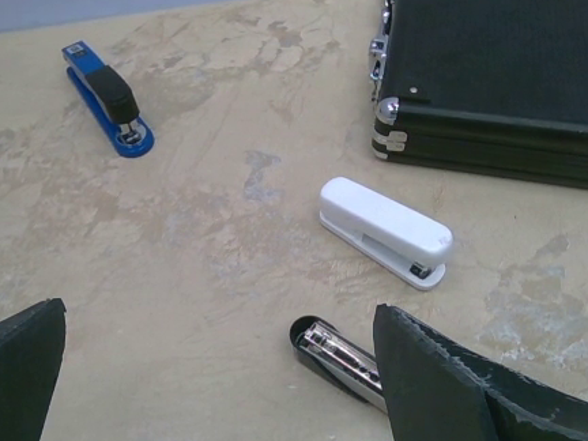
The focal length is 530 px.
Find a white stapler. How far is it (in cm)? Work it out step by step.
Pixel: (400, 238)
Edges: (320, 201), (444, 263)
Size in pixels = √((444 − 320)² + (263 − 201)²) = 139 px
Actual size ≈ 10.1 cm
Distance from the camera = focal length × actual size ÷ size in pixels = 530 × 10.1 ÷ 139 = 38.5 cm
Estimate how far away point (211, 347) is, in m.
0.379
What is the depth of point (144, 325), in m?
0.393
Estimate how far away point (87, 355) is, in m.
0.384
